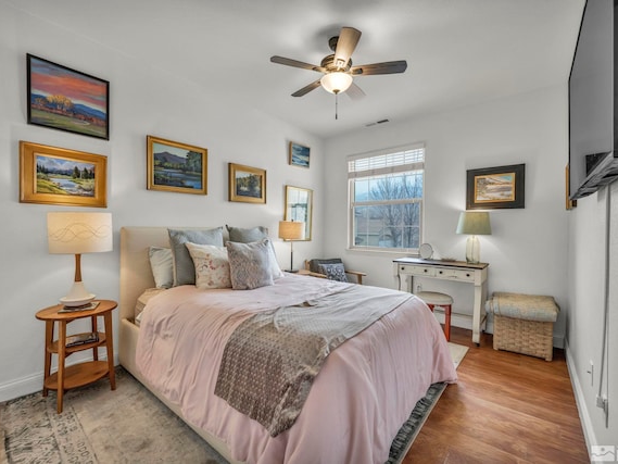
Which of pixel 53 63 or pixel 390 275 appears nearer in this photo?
pixel 53 63

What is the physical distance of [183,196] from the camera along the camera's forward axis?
3021 millimetres

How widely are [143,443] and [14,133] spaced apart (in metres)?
2.27

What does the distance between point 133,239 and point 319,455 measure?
2300 mm

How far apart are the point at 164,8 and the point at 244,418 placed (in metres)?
2.61

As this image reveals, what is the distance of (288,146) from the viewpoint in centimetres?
421

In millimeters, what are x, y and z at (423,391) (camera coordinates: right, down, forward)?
(769, 1076, 1925)

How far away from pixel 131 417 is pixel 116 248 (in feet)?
4.51

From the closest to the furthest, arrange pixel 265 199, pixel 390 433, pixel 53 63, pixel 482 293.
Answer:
pixel 390 433 < pixel 53 63 < pixel 482 293 < pixel 265 199

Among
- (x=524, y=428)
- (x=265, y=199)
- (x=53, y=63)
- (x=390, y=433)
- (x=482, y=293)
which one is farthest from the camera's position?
(x=265, y=199)

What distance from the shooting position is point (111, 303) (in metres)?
2.20

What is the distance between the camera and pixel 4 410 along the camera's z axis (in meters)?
1.92

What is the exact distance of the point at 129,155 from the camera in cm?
263

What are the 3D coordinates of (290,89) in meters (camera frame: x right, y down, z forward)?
(-0.20, -1.58, 3.17)

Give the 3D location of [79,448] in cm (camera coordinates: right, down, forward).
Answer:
(-128, 121, 160)

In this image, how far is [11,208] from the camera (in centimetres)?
203

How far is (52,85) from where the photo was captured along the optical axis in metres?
2.18

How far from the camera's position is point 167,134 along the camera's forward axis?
2.88m

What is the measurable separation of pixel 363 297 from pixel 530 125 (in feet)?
9.27

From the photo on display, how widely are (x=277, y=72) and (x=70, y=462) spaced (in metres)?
3.21

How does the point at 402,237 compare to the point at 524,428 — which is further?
the point at 402,237

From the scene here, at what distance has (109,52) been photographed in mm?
2487

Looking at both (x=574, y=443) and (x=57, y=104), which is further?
(x=57, y=104)
